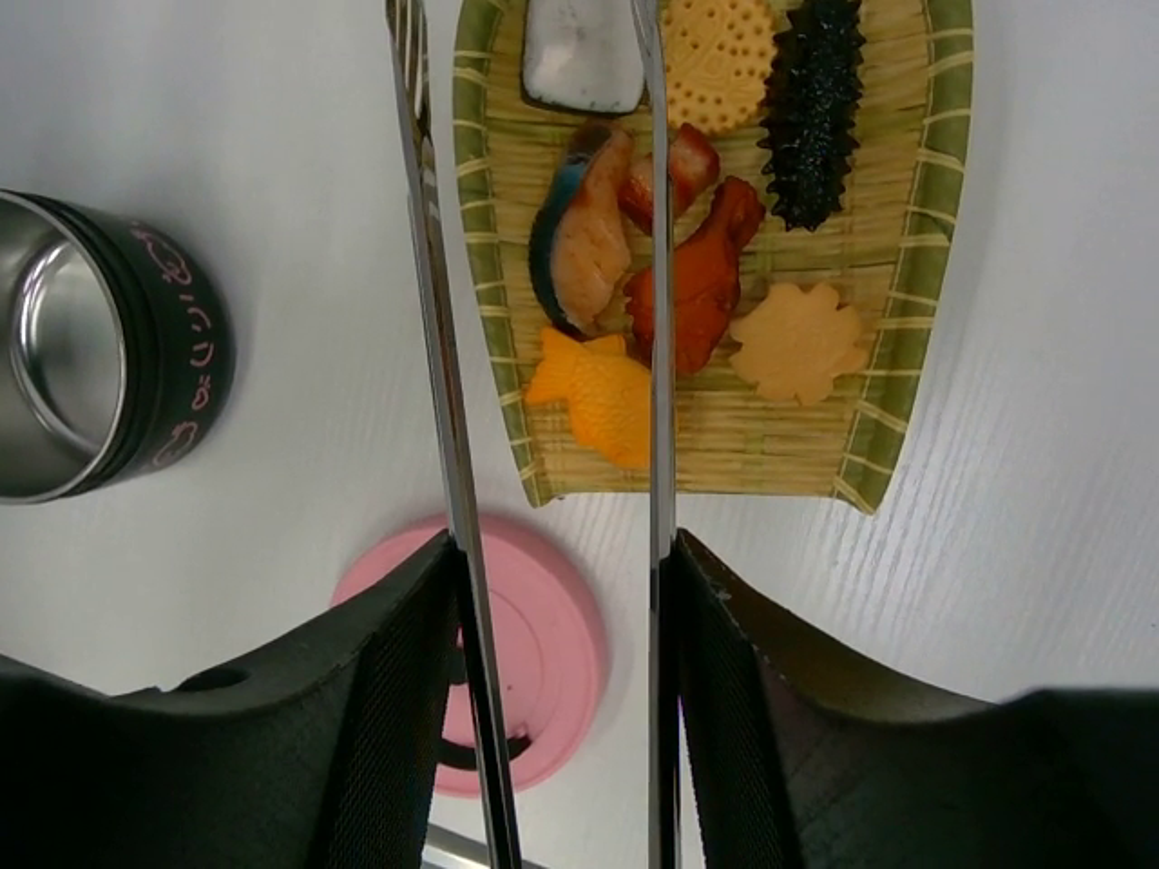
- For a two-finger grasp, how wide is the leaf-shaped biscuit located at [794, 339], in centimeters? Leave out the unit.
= 4
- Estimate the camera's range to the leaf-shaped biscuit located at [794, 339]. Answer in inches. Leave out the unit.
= 9
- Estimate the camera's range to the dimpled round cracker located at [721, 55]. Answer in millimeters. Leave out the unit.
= 240
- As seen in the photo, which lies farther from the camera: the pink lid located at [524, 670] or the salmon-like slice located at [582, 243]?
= pink lid
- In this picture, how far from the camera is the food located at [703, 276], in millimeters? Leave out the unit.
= 236
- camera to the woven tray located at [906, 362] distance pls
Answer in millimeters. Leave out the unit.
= 232
